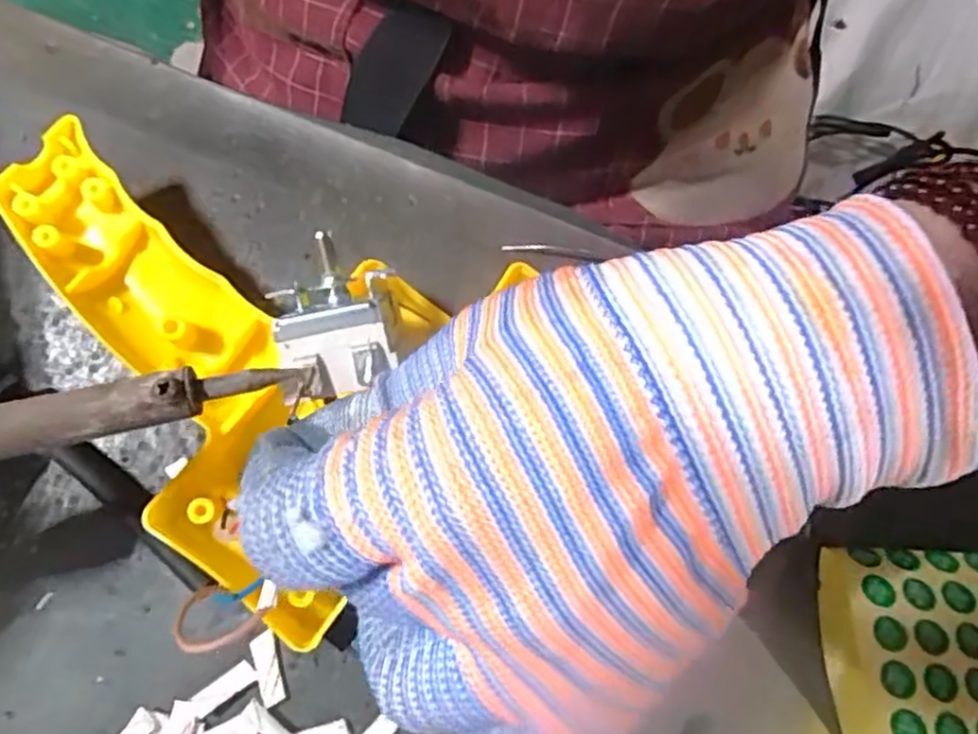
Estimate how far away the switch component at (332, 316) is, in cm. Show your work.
Endpoints: (273, 291), (365, 389)
True size ~ 3.4 cm
Size in the image = sqrt((365 - 273)**2 + (389 - 291)**2) = 134 px
Focal length ~ 720 px
Distance = focal length * true size / size in the image = 720 * 3.4 / 134 = 18.3 cm
